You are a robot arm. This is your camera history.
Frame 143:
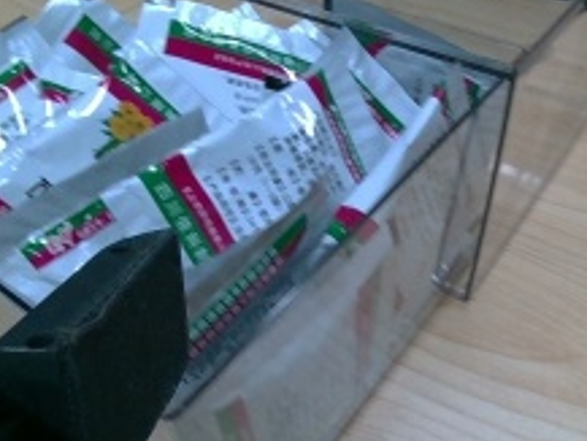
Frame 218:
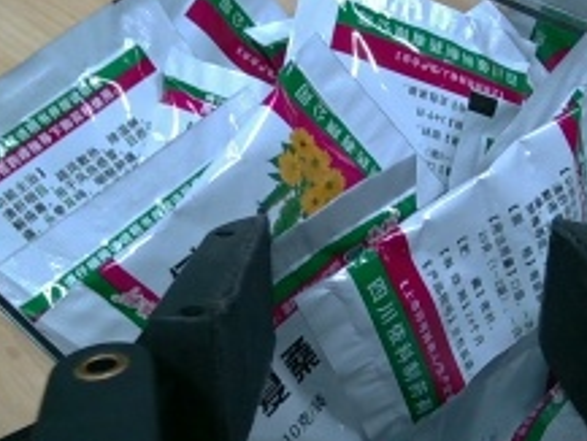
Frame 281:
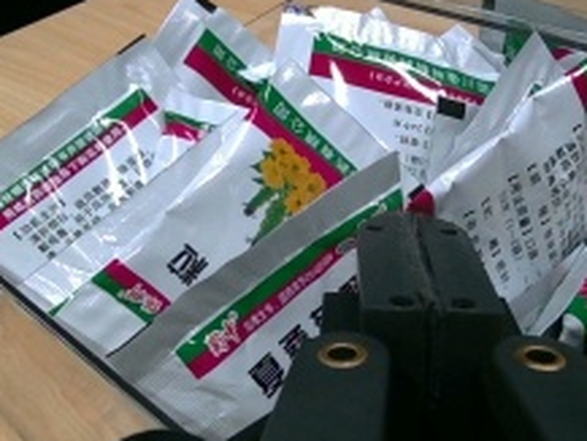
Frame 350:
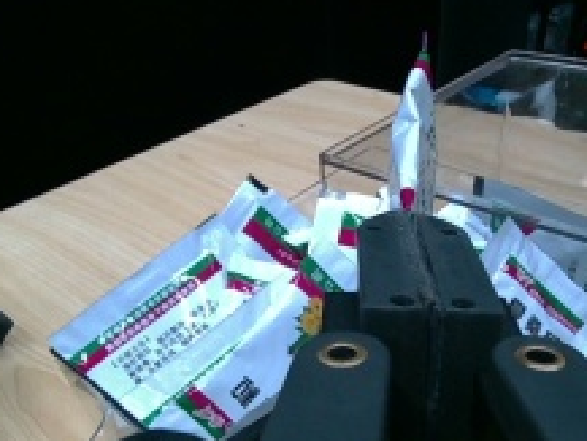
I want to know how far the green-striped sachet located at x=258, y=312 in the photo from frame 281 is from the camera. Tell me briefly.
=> Around 11.6 centimeters.
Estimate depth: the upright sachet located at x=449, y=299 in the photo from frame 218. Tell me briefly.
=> 11.3 centimeters.
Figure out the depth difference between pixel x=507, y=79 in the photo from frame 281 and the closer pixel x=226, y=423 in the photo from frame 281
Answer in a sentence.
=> Pixel x=507, y=79 in the photo from frame 281 is 3.6 centimeters farther back.
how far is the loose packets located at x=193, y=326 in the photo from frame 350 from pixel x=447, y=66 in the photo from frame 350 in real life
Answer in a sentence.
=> I get 138.3 centimeters.
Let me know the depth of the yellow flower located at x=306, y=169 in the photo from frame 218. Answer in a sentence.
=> The yellow flower located at x=306, y=169 in the photo from frame 218 sits about 12.5 centimeters away.
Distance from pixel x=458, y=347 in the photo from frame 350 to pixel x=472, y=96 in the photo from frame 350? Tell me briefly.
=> 29.0 centimeters or so.
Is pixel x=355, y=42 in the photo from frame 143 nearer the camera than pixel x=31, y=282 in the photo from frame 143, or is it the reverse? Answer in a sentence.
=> Pixel x=31, y=282 in the photo from frame 143 is nearer.
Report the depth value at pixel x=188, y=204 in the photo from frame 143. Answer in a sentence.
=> It's roughly 16.2 centimeters from the lens.
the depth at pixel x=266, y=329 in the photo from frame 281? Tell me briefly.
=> 11.7 centimeters, roughly.
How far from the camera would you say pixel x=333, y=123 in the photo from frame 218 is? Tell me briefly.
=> Maybe 13.2 centimeters.
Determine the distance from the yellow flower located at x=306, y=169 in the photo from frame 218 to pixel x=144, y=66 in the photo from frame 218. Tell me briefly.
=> Roughly 4.9 centimeters in a straight line.
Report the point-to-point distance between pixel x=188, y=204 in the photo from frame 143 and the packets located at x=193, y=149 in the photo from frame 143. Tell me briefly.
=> Best guess: 1.5 centimeters.
